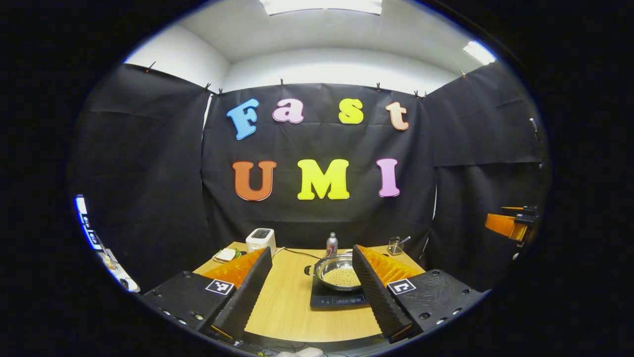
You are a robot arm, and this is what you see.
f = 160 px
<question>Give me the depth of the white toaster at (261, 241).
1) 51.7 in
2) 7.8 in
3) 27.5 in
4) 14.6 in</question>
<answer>3</answer>
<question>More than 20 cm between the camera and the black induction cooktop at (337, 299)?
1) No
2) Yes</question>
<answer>2</answer>
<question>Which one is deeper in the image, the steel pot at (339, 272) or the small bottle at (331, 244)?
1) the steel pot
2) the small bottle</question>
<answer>2</answer>
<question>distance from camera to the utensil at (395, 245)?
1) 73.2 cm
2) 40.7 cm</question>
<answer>1</answer>
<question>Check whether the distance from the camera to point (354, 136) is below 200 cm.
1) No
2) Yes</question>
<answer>2</answer>
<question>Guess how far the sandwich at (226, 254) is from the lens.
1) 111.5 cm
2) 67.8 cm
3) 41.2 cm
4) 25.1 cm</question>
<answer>2</answer>
